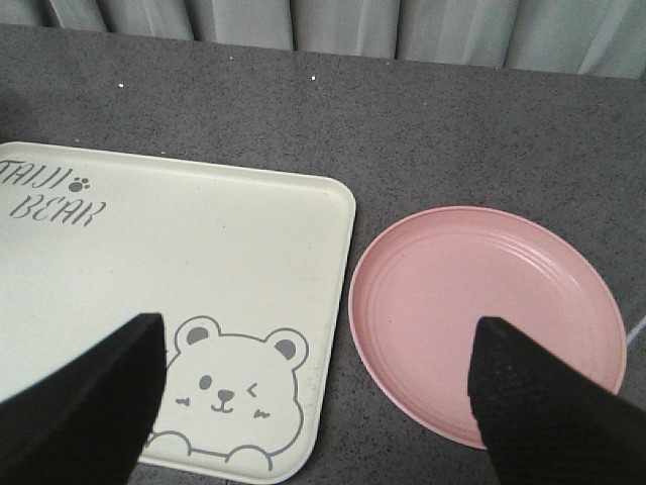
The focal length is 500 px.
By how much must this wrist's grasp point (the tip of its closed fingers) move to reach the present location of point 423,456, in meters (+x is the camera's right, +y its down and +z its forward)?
(0.068, 0.126, 0.220)

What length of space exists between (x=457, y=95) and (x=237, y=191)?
0.282m

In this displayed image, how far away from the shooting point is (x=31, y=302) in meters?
0.413

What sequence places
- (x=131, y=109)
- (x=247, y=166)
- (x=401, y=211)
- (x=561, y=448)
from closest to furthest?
1. (x=561, y=448)
2. (x=401, y=211)
3. (x=247, y=166)
4. (x=131, y=109)

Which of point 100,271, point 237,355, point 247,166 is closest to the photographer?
point 237,355

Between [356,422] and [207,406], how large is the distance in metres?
0.107

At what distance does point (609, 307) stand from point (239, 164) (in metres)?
0.351

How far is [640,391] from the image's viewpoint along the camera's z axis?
0.366 metres

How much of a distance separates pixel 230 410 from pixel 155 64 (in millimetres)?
446

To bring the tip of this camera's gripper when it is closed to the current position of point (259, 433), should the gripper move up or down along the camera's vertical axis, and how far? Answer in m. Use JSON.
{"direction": "down", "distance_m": 0.113}

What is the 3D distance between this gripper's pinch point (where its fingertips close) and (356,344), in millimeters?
246

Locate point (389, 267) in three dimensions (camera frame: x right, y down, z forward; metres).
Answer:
(0.055, 0.034, 0.418)

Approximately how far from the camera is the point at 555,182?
1.615ft

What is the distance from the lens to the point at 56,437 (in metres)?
0.072

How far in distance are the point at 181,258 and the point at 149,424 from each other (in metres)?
0.338

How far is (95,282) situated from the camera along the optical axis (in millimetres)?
424

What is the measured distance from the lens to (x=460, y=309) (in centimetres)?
40.2

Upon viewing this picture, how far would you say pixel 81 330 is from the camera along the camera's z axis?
1.302 ft

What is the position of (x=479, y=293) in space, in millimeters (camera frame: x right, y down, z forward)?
(128, 55, 410)

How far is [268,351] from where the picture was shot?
383 millimetres

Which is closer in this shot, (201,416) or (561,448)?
(561,448)

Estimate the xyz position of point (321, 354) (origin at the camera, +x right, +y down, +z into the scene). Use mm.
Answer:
(-1, 97, 380)

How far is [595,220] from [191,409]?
1.257 feet

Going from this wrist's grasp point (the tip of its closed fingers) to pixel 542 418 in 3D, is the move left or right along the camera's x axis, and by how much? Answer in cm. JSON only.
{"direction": "right", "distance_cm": 3.9}

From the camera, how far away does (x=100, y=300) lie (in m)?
0.413

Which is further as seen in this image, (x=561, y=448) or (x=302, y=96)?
(x=302, y=96)
